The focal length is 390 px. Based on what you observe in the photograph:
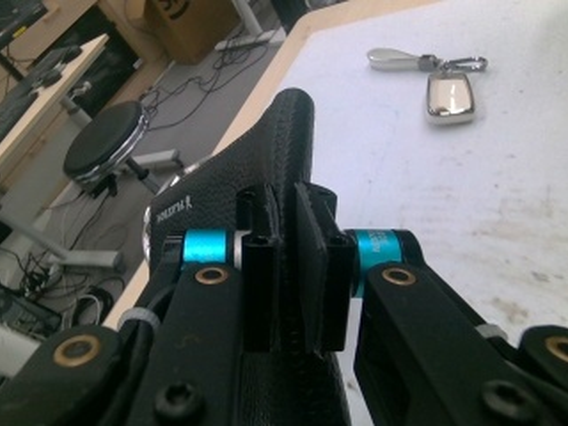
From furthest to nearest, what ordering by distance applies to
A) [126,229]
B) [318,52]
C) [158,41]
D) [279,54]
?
[158,41], [126,229], [279,54], [318,52]

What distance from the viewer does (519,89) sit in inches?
14.70

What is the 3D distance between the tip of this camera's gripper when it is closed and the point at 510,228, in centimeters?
24.7

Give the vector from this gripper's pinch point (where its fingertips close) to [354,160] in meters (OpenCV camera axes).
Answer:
(0.073, -0.062, 0.296)

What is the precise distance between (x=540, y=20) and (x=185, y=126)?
1.867 metres

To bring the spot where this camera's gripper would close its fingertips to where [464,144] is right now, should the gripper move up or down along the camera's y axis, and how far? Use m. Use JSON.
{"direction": "up", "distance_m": 0.069}

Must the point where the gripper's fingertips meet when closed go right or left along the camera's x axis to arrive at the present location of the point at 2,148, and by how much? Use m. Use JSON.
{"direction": "left", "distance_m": 0.896}

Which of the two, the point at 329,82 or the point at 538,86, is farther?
the point at 329,82

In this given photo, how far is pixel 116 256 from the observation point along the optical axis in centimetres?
151.7

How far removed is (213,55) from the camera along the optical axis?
8.242 feet

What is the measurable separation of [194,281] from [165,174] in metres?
1.902

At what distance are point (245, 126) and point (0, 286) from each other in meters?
1.326

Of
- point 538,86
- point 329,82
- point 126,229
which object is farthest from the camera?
point 126,229

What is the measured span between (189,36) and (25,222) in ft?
5.033

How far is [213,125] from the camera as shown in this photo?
1957mm

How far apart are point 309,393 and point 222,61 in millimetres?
2540

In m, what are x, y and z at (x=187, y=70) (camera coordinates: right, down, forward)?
(-0.668, -0.981, 2.590)

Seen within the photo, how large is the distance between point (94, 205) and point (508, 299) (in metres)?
2.100

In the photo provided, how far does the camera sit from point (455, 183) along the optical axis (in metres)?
0.341

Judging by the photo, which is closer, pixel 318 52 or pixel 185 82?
pixel 318 52

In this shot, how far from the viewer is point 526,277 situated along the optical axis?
272 millimetres

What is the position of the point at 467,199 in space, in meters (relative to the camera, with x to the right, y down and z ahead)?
(0.148, -0.011, 0.327)

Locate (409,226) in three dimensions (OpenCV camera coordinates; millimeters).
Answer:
(104, 11, 335)

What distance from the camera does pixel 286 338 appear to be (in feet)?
0.320

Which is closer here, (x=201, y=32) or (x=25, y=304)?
(x=25, y=304)

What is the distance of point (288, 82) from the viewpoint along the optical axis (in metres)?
0.566

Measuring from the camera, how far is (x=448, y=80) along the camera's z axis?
40.3 cm
